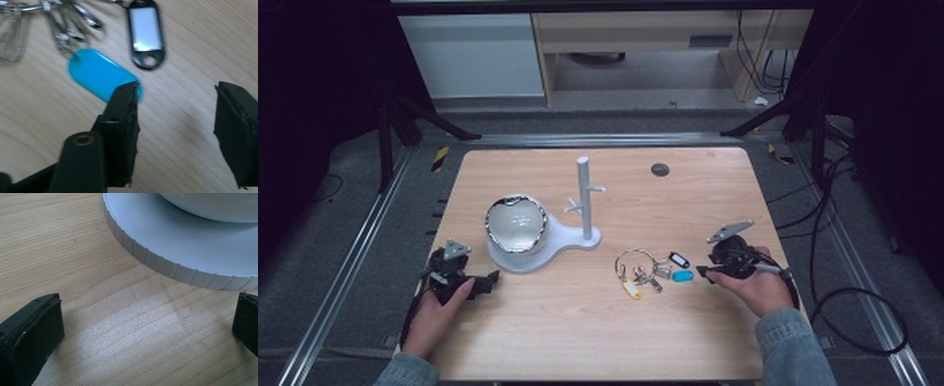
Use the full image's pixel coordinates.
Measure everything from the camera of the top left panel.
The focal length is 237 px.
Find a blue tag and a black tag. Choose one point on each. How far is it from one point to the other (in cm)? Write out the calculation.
Blue tag: at (101, 74), depth ≈ 13.9 cm
Black tag: at (145, 32), depth ≈ 14.5 cm
Offset in the image plane ≈ 3.6 cm
Depth offset = 14.5 - 13.9 = 0.6 cm
Straight-line distance = √(offset in the image plane² + depth offset²) = √(3.6² + 0.6²) = 3.6 cm
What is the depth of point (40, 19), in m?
0.147
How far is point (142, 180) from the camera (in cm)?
12.7
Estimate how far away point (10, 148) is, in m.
0.127
